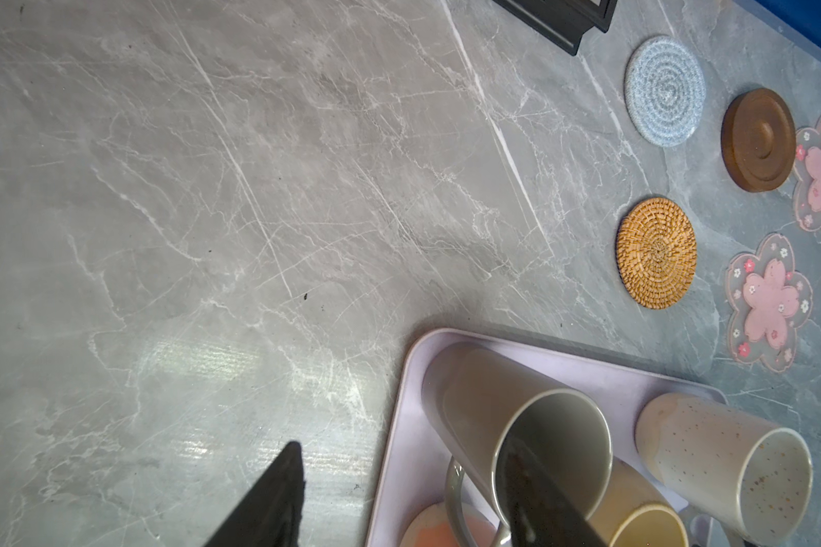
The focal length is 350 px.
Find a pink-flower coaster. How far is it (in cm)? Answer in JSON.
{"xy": [768, 292], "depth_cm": 41.2}
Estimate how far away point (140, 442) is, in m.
0.236
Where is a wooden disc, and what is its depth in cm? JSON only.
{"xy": [758, 125], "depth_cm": 39.6}
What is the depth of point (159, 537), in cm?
23.9
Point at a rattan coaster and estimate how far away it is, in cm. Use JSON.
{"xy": [655, 240], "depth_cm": 35.7}
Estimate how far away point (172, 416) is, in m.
0.241
